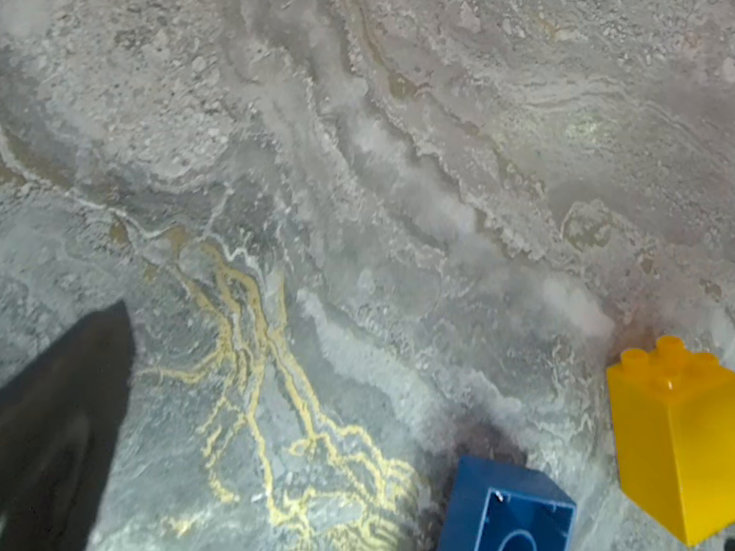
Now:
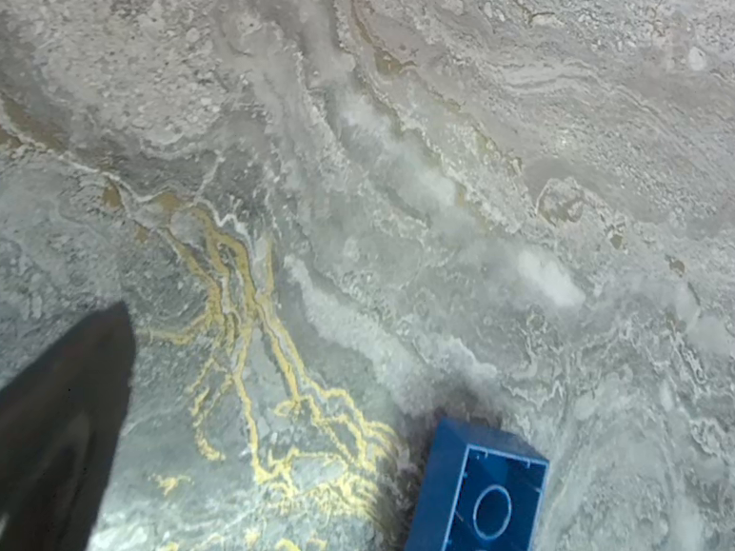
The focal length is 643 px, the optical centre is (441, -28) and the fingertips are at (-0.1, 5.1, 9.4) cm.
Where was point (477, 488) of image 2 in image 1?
[500, 533]
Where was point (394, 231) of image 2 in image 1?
[411, 261]
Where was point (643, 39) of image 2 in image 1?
[673, 51]
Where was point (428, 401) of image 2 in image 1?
[450, 437]
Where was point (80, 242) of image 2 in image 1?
[87, 280]
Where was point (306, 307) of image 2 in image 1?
[320, 343]
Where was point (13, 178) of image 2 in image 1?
[19, 217]
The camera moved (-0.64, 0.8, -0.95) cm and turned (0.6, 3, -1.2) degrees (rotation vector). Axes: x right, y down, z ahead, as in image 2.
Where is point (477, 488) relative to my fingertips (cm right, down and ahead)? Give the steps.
Match in image 1: (500, 533)
Lens distortion: small
Without the rotation = (500, 533) rotated by (-0.6, -3, 1.2) degrees = (455, 544)
Parallax in y = 544 - 488 = 56 px
Pixels from centre = 544 - (-28) = 572 px
Depth = (focal length * move down - pixels from centre * move ahead) / parallax = (643 * 0.8 - 572 * (-0.95)) / 56 = (514.4 - (-543.4)) / 56 = 1057.8 / 56 = 18.9 cm
Right of the camera ~ 1.0 cm
Down from the camera ~ 14.2 cm
From the fingertips = (right, down, depth) - fingertips = (1.0, 14.2, 18.9) - (-0.1, 5.1, 9.4) = (1.1, 9.1, 9.5) cm
Between the fingers? no
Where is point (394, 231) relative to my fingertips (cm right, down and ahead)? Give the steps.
Match in image 1: (411, 261)
Lens distortion: small
Without the rotation = (411, 261) rotated by (-0.6, -3, 1.2) degrees = (371, 269)
Parallax in y = 269 - 231 = 38 px
Pixels from centre = 269 - (-28) = 297 px
Depth = (focal length * move down - pixels from centre * move ahead) / parallax = (643 * 0.8 - 297 * (-0.95)) / 38 = (514.4 - (-282.15)) / 38 = 796.55 / 38 = 21.0 cm
Right of the camera ~ -1.5 cm
Down from the camera ~ 7.9 cm
From the fingertips = (right, down, depth) - fingertips = (-1.5, 7.9, 21.0) - (-0.1, 5.1, 9.4) = (-1.4, 2.8, 11.6) cm
Between the fingers? no
